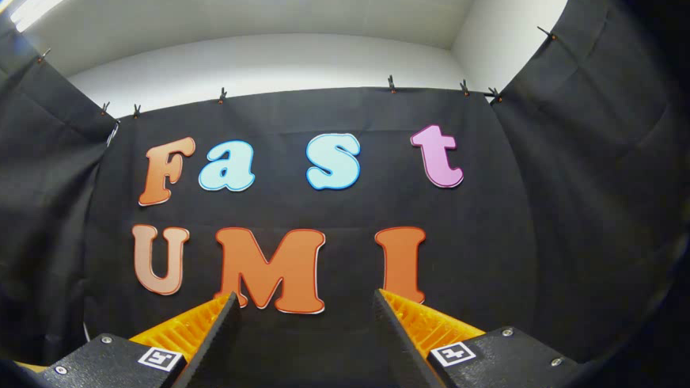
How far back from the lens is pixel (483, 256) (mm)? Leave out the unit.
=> 842
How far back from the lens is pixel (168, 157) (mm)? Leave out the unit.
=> 1043
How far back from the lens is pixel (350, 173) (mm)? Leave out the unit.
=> 986
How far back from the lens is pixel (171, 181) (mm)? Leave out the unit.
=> 982
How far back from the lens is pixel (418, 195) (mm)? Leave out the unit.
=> 953
